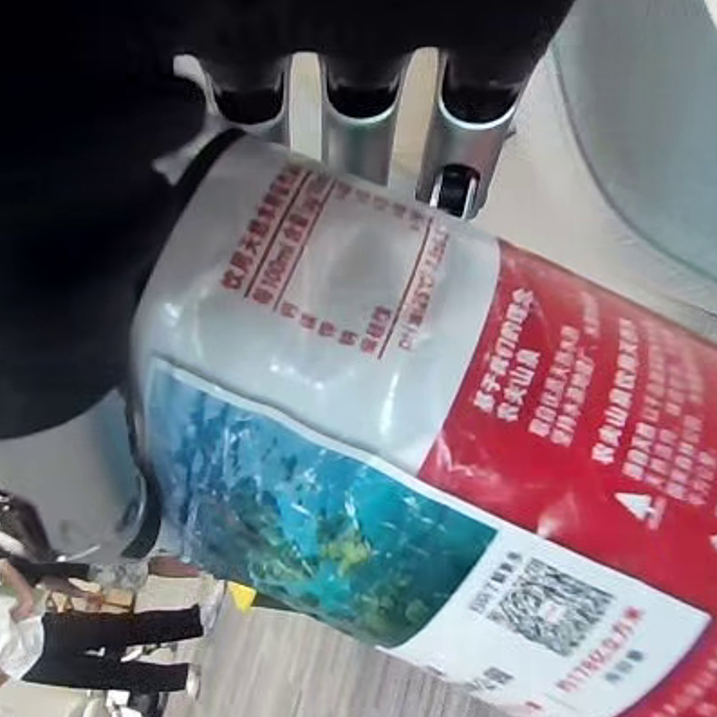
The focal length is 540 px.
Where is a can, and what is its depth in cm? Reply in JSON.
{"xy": [410, 432], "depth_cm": 7.5}
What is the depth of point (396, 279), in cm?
8.1
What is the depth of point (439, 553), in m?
0.076
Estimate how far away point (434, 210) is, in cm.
9.2
